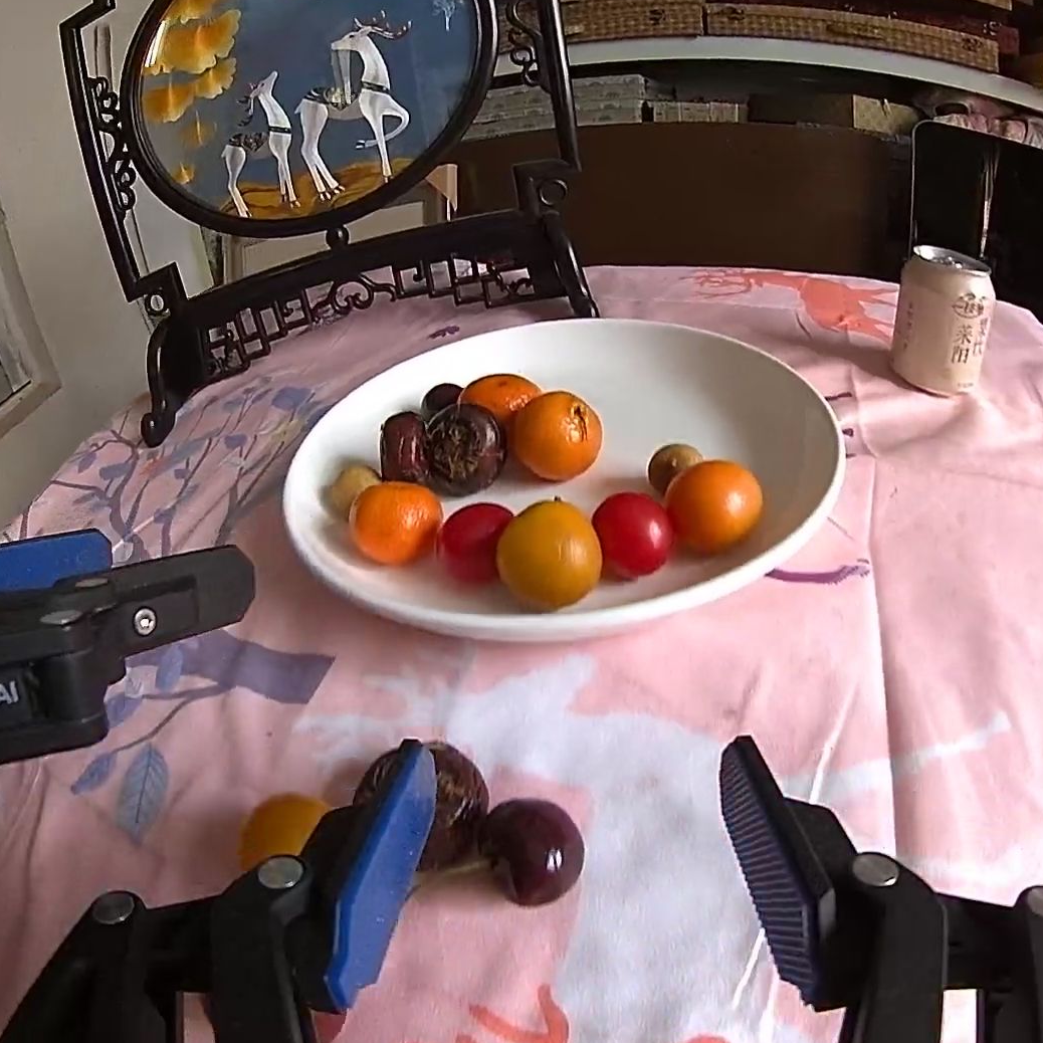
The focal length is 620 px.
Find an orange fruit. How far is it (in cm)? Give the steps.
Position in the image: (397, 522)
Endpoints: (395, 481), (395, 565)
Size in the image = 565 - 481 = 84 px
Real size ≈ 3.4 cm
Distance = focal length · real size / size in the image = 620 · 3.4 / 84 = 25.1 cm
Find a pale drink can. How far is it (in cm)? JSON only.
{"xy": [944, 303], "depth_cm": 29.9}
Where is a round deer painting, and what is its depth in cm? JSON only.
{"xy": [246, 122], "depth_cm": 32.3}
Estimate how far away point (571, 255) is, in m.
0.427
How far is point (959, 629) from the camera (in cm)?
20.5
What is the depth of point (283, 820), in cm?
14.8
